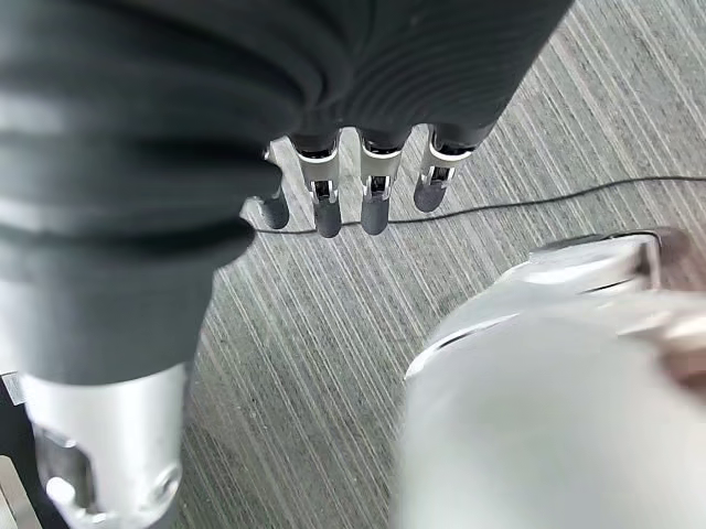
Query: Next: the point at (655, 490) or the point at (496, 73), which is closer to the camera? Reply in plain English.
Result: Between the point at (655, 490) and the point at (496, 73), the one more in the foreground is the point at (496, 73).
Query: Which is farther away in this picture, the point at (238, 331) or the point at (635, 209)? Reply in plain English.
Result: Comparing how far the point at (238, 331) and the point at (635, 209) are from the camera, the farther is the point at (238, 331).
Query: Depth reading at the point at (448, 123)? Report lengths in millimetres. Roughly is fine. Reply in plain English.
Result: The estimated depth of the point at (448, 123) from the camera is 100 mm.
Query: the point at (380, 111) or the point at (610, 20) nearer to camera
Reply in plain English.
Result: Weighing the point at (380, 111) against the point at (610, 20) for camera distance, the nearer is the point at (380, 111).
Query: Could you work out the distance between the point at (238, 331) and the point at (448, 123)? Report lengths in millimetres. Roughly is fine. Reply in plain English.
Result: The point at (238, 331) and the point at (448, 123) sit about 684 mm from each other.
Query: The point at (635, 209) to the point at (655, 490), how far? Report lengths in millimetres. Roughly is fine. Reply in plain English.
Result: The point at (635, 209) and the point at (655, 490) are 598 mm apart.
